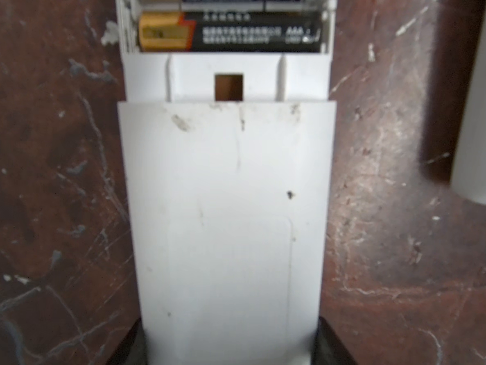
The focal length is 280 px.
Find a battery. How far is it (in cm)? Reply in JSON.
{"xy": [168, 31], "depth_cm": 6.4}
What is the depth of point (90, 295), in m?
0.100
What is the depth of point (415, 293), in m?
0.095
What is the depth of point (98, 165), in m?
0.088
